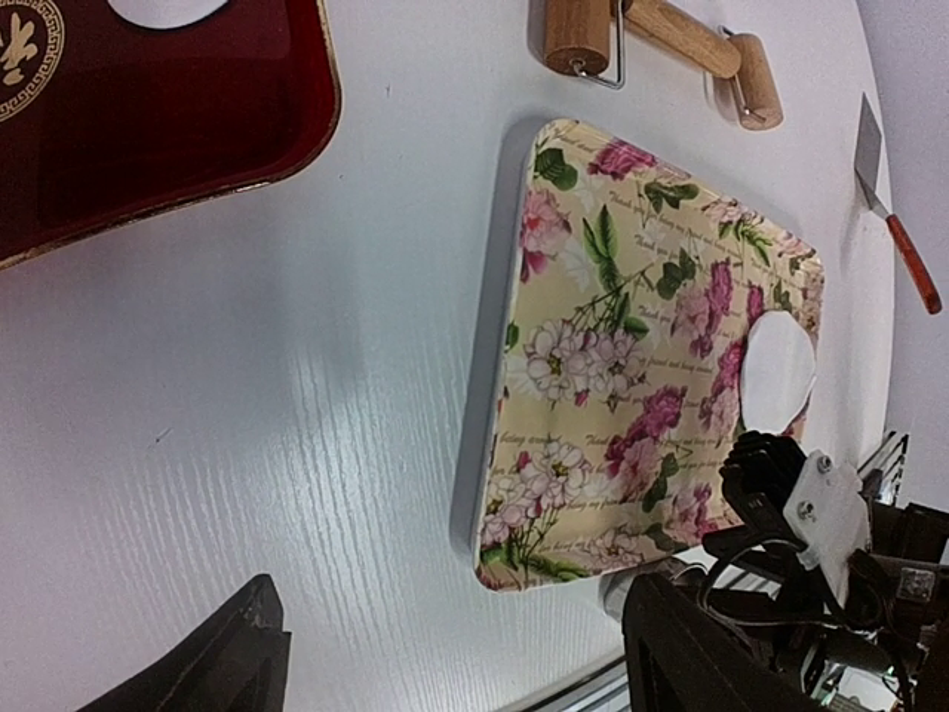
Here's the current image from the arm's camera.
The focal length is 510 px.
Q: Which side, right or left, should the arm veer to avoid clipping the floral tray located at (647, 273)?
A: Left.
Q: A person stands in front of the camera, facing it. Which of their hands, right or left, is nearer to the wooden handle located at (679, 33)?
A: Left.
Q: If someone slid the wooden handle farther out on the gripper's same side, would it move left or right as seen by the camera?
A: Right.
